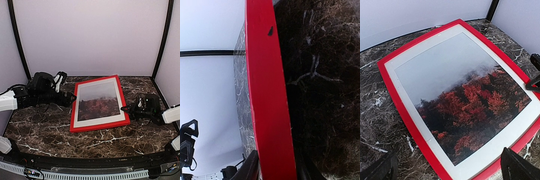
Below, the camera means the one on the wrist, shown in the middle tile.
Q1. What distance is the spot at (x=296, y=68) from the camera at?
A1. Estimated at 19.8 cm.

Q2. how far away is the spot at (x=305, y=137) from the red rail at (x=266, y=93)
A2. Close to 13.8 cm.

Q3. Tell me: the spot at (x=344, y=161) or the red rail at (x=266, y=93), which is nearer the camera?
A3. The red rail at (x=266, y=93) is closest.

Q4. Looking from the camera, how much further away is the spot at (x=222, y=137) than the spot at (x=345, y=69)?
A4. Approximately 65.1 cm.

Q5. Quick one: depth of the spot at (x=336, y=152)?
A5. The camera is 12.8 cm from the spot at (x=336, y=152).

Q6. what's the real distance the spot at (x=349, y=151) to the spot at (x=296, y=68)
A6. The distance is about 14.2 cm.

